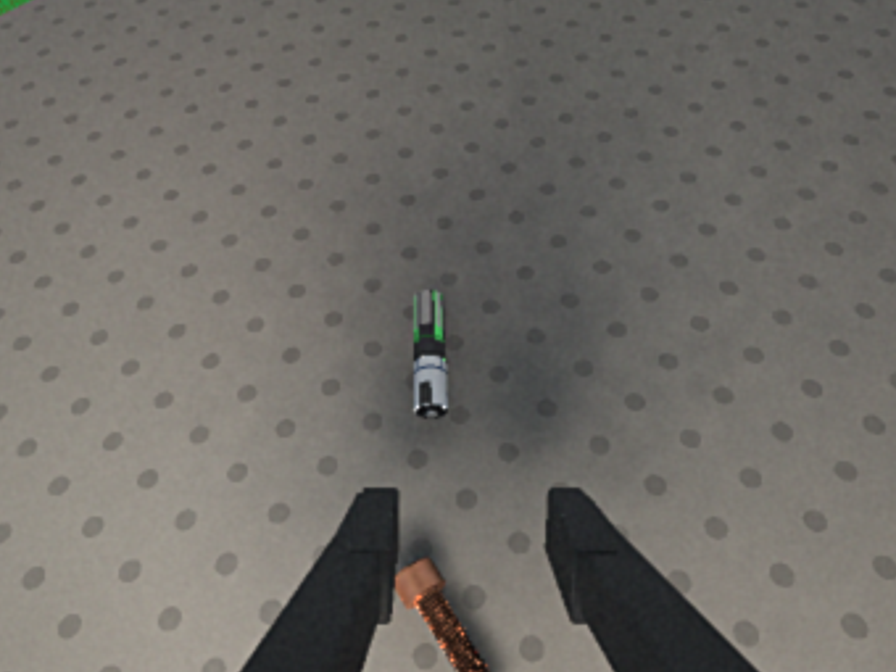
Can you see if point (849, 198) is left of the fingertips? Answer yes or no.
no

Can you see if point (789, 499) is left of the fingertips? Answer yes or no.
no

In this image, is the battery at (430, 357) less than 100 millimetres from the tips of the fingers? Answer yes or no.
yes

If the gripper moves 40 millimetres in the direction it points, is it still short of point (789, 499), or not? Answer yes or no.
no

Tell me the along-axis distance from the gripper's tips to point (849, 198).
Roughly 108 millimetres.

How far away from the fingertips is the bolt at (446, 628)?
Something like 32 millimetres.

